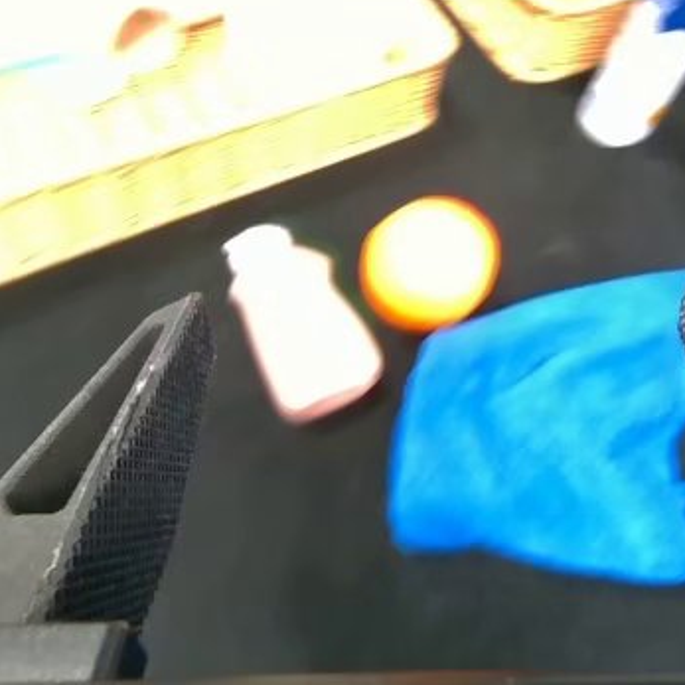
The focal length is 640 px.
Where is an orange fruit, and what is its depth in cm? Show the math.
Pixel: (431, 247)
Opposite edges: (429, 198), (429, 330)
Size in the image = 330 - 198 = 132 px
Real size ≈ 7.6 cm
Depth = focal length * real size / size in the image = 640 * 7.6 / 132 = 36.8 cm
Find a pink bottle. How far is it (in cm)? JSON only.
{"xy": [320, 362], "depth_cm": 33.4}
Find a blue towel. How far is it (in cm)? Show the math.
Pixel: (553, 399)
Opposite edges: (546, 297), (546, 565)
Size in the image = 565 - 297 = 268 px
Real size ≈ 15.0 cm
Depth = focal length * real size / size in the image = 640 * 15.0 / 268 = 35.8 cm
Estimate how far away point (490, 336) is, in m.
0.354
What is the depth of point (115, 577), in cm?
8.1
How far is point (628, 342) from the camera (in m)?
0.363
